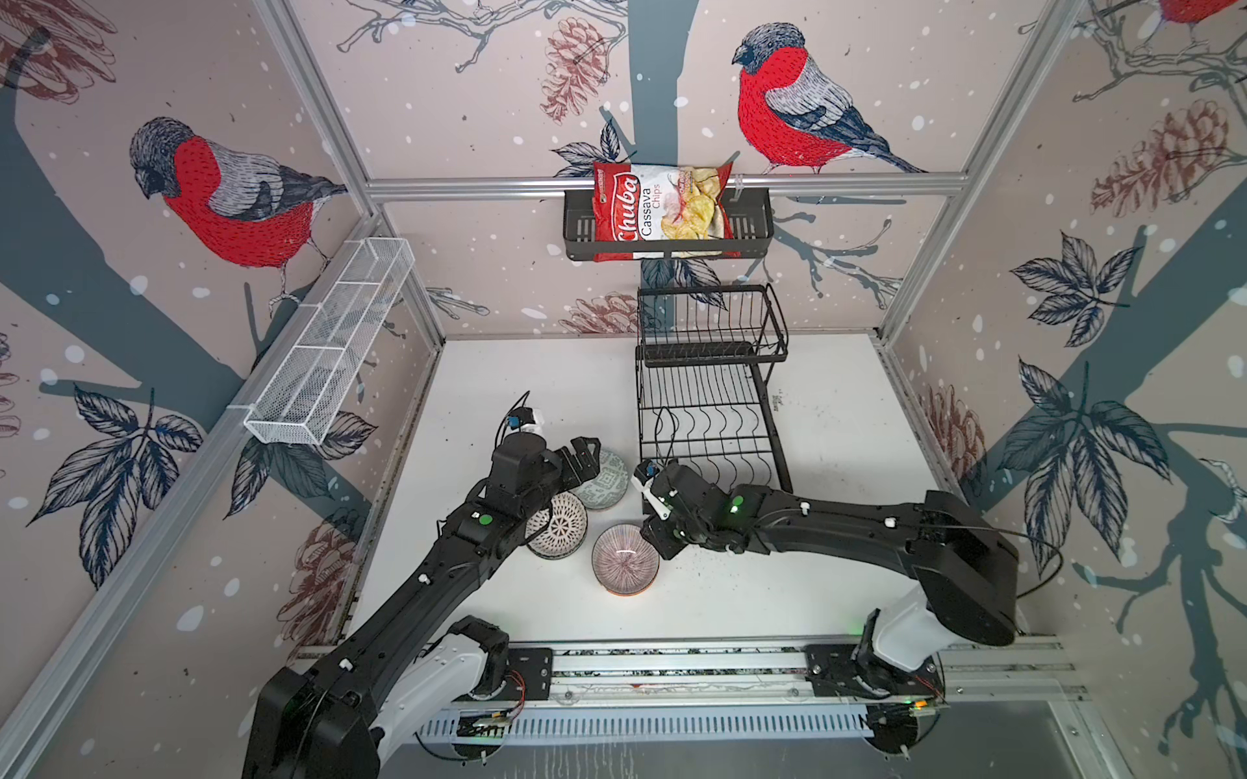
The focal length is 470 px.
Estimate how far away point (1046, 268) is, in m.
0.77
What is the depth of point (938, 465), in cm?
103.5
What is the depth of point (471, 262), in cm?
110.1
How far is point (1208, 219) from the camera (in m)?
0.55
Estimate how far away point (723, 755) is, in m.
0.69
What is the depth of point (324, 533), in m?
0.84
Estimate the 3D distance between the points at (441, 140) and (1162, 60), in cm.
107.5
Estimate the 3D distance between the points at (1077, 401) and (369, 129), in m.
1.29
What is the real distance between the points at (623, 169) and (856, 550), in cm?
72.7
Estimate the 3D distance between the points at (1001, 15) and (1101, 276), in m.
0.45
